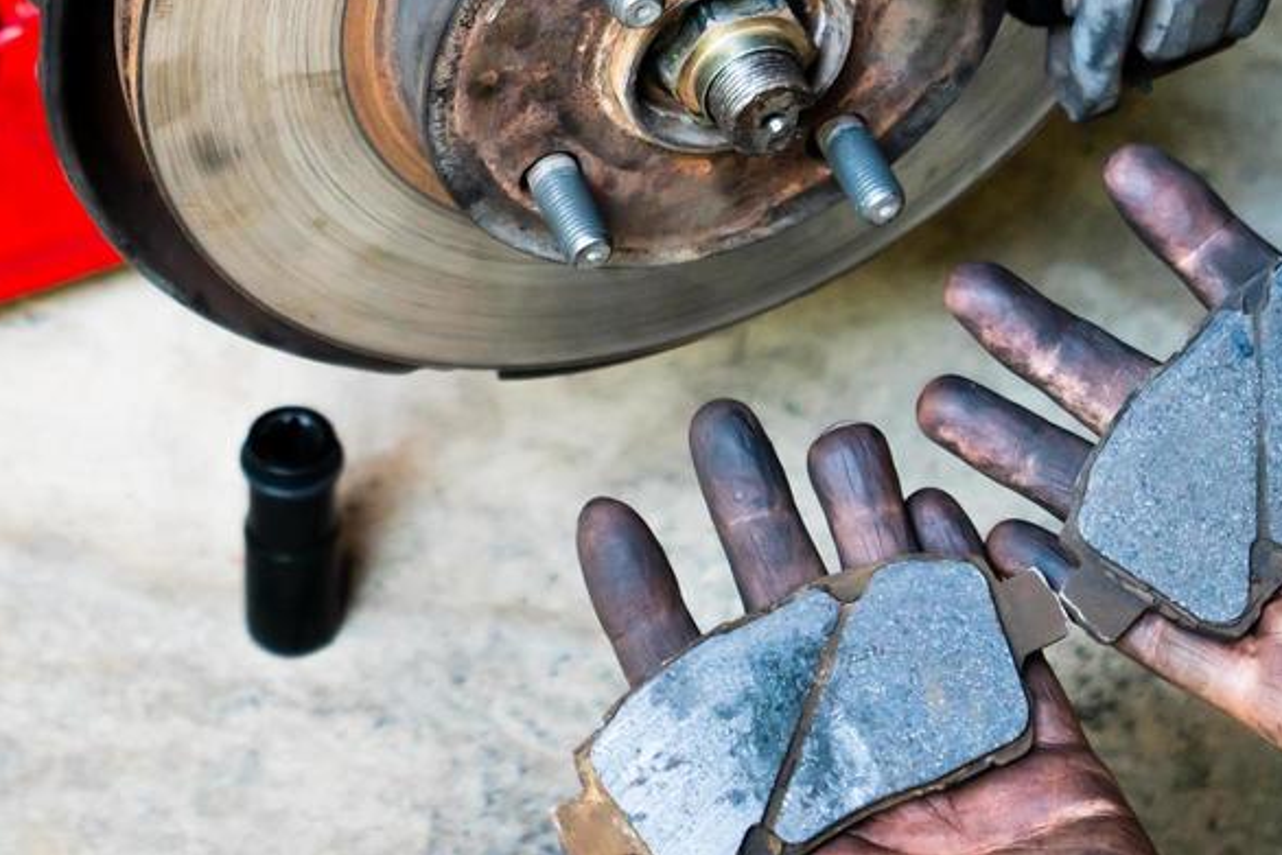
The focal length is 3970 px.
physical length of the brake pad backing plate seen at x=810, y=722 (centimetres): 13.2
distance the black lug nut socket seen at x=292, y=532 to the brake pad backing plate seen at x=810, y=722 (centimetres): 17.5
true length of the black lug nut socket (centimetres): 6.7
